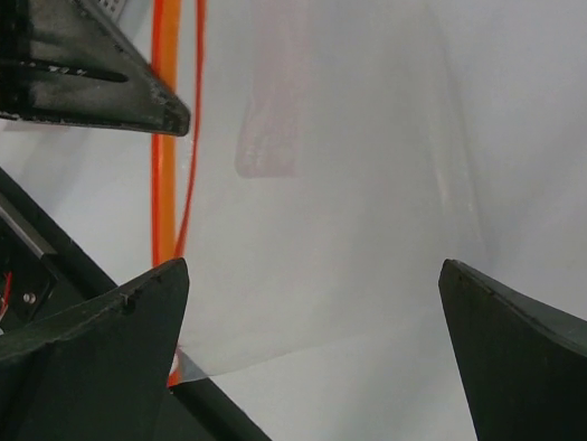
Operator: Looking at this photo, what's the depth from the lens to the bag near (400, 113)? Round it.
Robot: 40 cm.
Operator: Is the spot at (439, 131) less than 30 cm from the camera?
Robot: nope
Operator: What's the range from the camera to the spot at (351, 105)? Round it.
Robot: The spot at (351, 105) sits about 42 cm away.
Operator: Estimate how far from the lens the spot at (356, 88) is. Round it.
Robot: Its depth is about 42 cm.
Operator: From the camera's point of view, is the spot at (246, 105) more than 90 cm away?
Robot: nope
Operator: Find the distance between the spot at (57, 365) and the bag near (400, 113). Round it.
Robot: Best guess: 37 cm.
